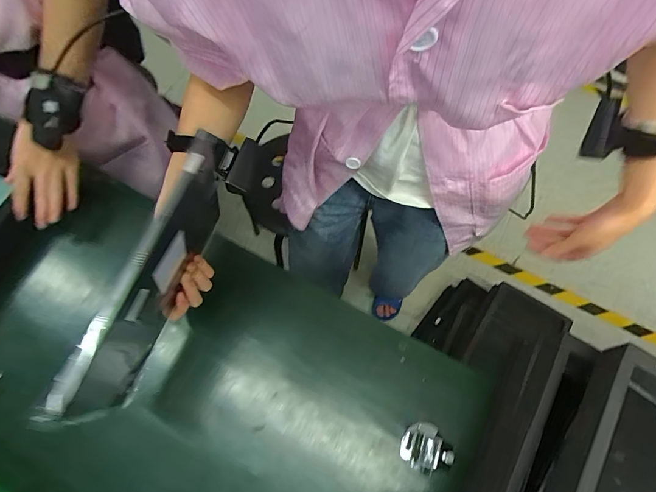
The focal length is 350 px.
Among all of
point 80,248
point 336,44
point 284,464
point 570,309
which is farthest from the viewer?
point 570,309

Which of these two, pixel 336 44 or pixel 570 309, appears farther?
pixel 570 309

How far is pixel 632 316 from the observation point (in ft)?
4.06

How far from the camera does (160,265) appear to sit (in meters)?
0.34

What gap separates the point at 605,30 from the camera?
0.675 ft

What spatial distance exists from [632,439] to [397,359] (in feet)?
1.41

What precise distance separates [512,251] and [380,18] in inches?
50.09

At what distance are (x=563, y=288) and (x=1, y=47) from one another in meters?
1.54

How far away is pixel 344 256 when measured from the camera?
32.80 inches

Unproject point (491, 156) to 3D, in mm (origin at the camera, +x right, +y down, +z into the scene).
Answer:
(188, -101, 415)

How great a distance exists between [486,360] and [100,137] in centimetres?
100.5

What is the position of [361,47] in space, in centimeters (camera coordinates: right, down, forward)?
(2.2, -13.1, 24.0)

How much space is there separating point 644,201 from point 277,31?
439mm

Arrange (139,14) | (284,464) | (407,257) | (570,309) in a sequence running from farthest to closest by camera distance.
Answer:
(570,309)
(407,257)
(284,464)
(139,14)

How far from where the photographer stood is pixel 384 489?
0.41 metres

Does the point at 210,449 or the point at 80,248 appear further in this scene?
the point at 80,248

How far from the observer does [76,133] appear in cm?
50.0

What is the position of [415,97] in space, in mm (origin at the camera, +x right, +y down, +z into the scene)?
(68, -115, 282)

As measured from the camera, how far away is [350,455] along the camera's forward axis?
16.56 inches

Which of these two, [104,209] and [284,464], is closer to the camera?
[284,464]

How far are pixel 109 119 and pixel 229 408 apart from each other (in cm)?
47.6

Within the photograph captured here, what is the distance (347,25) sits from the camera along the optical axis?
0.23m

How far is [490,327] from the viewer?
100.7 cm
